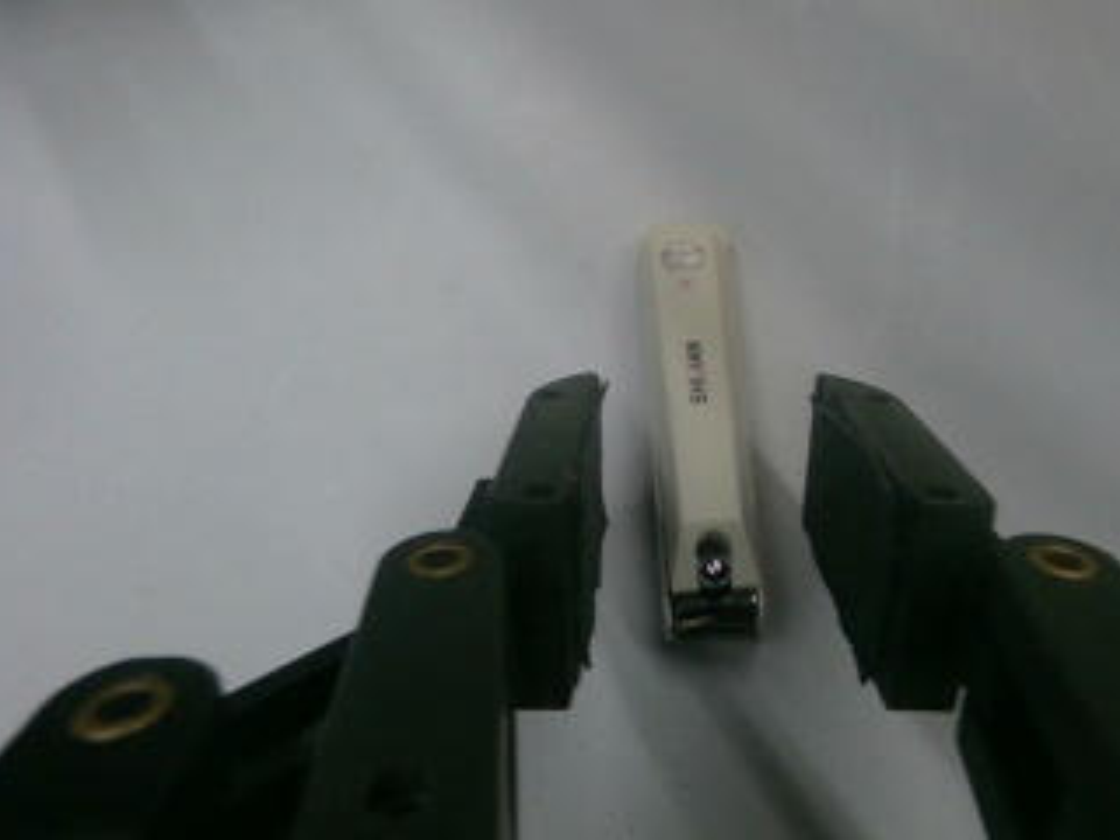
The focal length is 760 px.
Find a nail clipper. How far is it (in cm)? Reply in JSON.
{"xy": [701, 435], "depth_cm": 11.0}
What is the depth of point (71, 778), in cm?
4.8
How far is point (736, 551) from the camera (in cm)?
10.1
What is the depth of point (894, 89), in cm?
15.4
